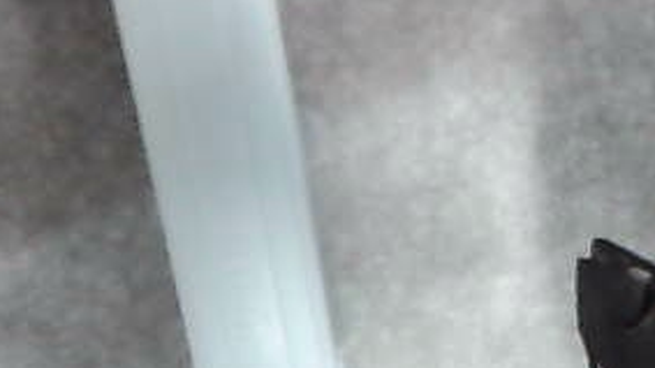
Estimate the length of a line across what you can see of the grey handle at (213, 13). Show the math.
Physical size ~ 1.9 cm
Edge pixels: (119, 34), (275, 0)
Size in pixels = sqrt((275 - 119)**2 + (34 - 0)**2) = 160 px
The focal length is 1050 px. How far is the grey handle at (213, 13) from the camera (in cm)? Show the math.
Distance from the camera = focal length * physical size / size in pixels = 1050 * 1.9 / 160 = 12.5 cm
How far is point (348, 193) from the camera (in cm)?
14.3
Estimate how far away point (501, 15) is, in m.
0.142
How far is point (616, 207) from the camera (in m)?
0.145
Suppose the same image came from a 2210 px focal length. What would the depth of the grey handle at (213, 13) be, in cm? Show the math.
Distance from the camera = focal length * physical size / size in pixels = 2210 * 1.9 / 160 = 26.2 cm
